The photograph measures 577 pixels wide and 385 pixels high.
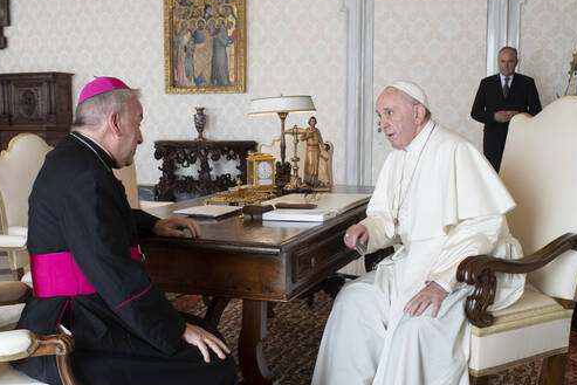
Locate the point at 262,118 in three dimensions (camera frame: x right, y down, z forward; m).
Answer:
(-0.35, -1.00, 9.62)

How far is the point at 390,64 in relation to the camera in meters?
9.05

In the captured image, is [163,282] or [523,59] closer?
[163,282]

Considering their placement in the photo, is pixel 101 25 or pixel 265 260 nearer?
pixel 265 260

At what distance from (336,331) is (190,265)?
0.71 meters

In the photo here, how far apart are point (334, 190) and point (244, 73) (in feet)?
18.0

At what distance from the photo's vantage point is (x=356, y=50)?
29.9 feet

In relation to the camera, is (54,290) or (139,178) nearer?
(54,290)

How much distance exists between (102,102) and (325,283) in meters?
1.89

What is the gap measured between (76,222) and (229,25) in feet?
25.7

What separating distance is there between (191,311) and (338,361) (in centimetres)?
215

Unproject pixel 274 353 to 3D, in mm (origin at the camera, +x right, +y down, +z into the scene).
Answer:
(-81, 928, 4034)

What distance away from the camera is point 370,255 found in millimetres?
4913

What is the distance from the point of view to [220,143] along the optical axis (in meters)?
9.59

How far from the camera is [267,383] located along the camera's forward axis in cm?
272

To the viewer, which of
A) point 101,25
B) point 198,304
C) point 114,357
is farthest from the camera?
point 101,25

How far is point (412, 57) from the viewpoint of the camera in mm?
8940

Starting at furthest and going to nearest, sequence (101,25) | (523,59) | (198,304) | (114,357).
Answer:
1. (101,25)
2. (523,59)
3. (198,304)
4. (114,357)

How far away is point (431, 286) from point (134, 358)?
1184 millimetres

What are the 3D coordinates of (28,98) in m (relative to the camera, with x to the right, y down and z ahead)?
(-3.87, -1.39, 10.50)

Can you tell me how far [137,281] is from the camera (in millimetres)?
2181

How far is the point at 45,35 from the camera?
1063 cm

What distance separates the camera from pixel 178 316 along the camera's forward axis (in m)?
2.32
